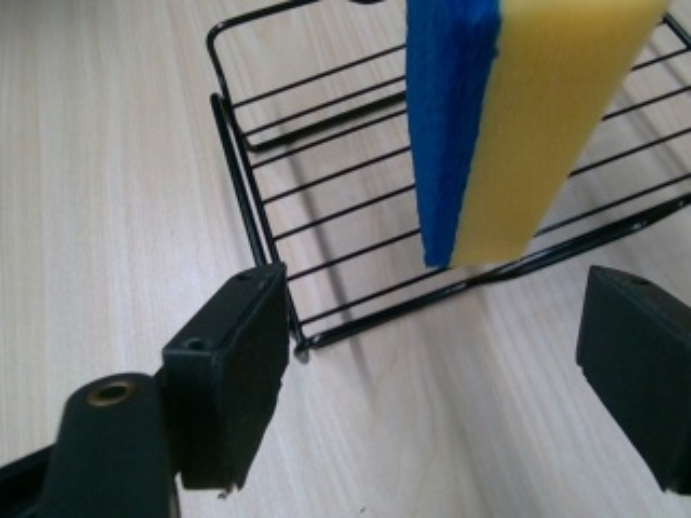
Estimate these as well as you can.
- distance from camera to the point at 316,424: 18.7 cm.
- depth at the point at 210,158: 24.9 cm.
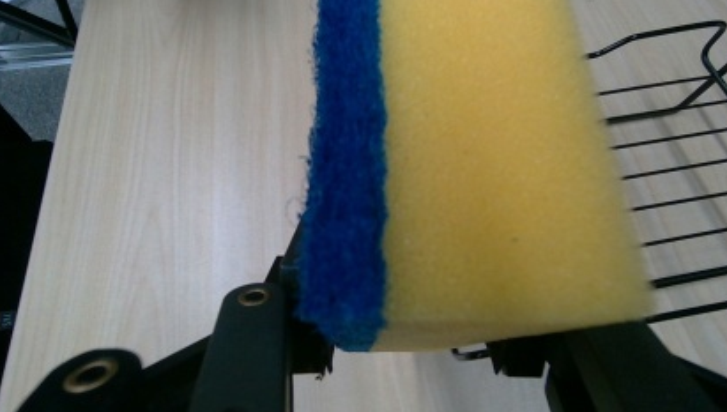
- distance from camera to the sponge at 467,161: 5.8 cm.
- depth at the point at 202,103: 26.9 cm.
